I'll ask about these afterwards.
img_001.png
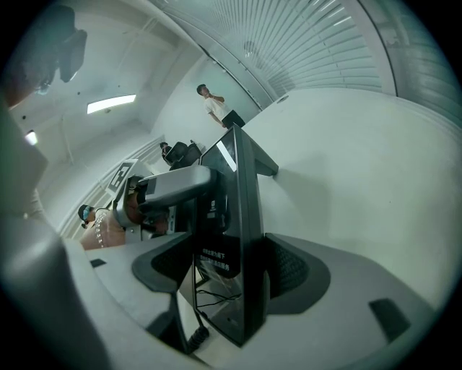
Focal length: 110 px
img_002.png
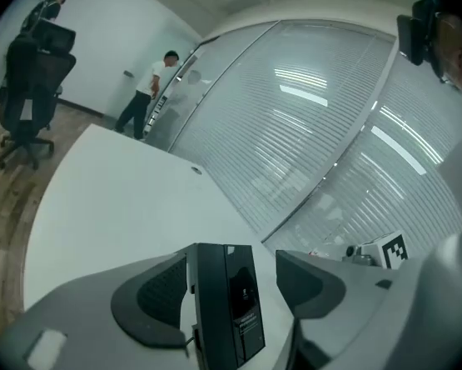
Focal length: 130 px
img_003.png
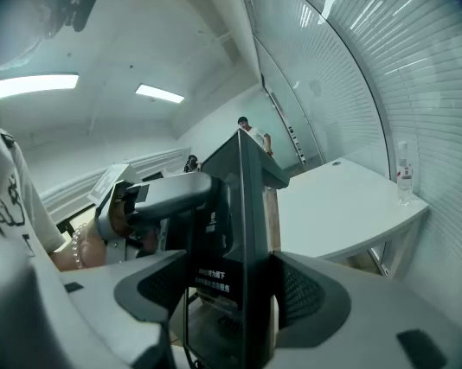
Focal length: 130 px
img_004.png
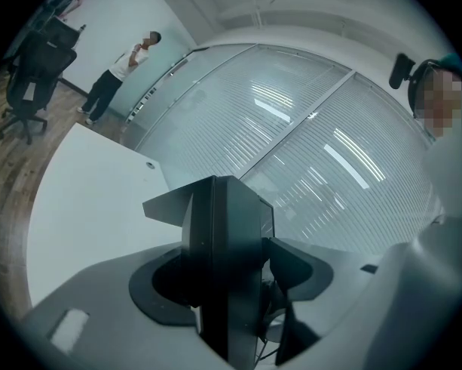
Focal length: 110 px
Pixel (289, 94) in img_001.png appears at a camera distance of 436 millimetres.
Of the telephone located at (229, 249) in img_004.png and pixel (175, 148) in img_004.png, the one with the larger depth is pixel (175, 148) in img_004.png.
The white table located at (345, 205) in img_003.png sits 519 millimetres from the camera.
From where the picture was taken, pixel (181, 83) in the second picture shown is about 1591 millimetres away.
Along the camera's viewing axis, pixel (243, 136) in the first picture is 122 millimetres out.
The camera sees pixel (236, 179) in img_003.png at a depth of 110 millimetres.
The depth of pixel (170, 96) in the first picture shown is 2576 millimetres.
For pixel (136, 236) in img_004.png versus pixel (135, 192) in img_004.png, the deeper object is pixel (135, 192) in img_004.png.
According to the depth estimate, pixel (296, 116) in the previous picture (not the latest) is 1722 millimetres from the camera.
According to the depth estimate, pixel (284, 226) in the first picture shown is 131 millimetres from the camera.
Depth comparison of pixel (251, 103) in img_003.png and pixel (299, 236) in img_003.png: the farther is pixel (251, 103) in img_003.png.
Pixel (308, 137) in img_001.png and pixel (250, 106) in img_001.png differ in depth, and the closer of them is pixel (308, 137) in img_001.png.
